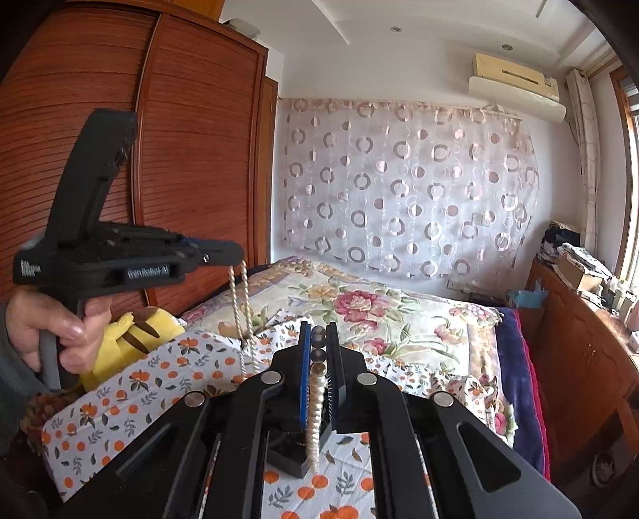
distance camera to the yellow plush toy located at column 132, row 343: 0.52 m
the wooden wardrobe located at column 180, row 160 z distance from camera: 0.84 m
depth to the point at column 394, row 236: 2.01 m
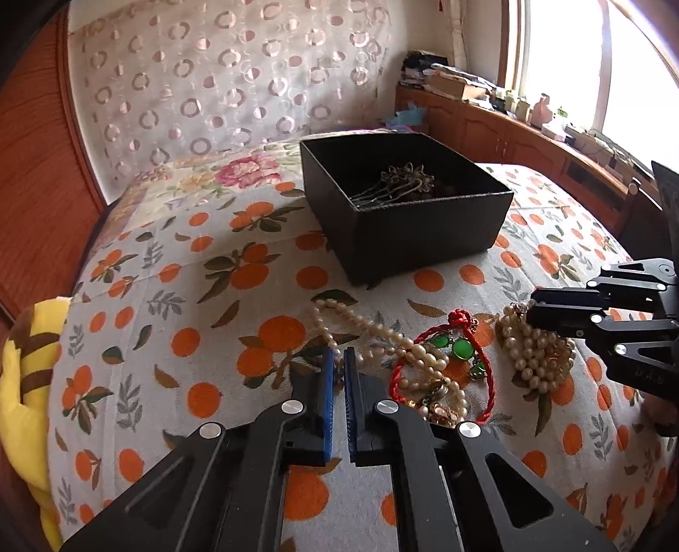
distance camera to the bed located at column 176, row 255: 0.20 m
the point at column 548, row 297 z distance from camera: 0.14 m
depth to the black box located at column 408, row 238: 0.15 m
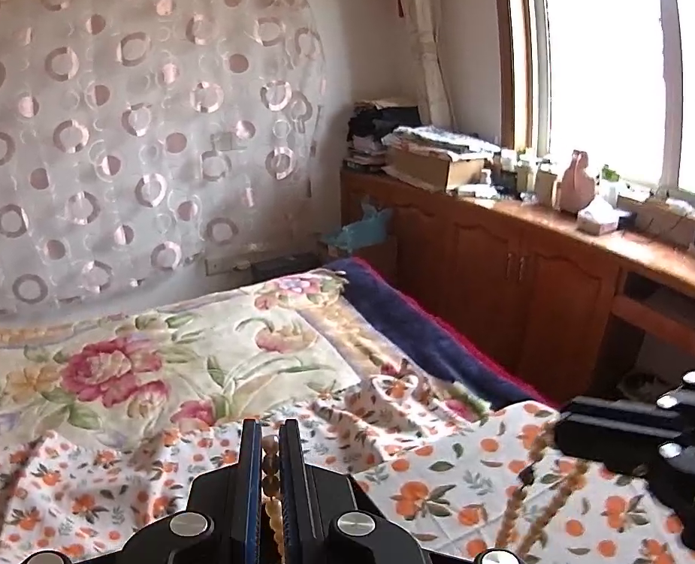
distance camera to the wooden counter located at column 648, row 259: 1.18 m
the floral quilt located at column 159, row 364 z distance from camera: 1.07 m
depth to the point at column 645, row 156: 1.53 m
